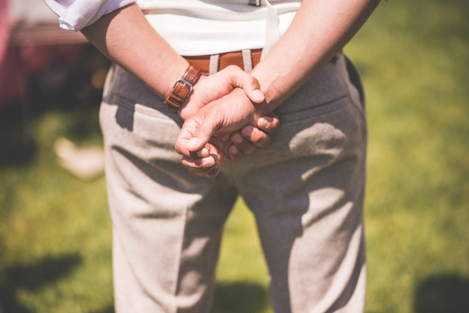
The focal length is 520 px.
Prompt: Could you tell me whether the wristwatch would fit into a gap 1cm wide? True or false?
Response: False.

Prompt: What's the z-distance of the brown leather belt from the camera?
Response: Roughly 73.9cm.

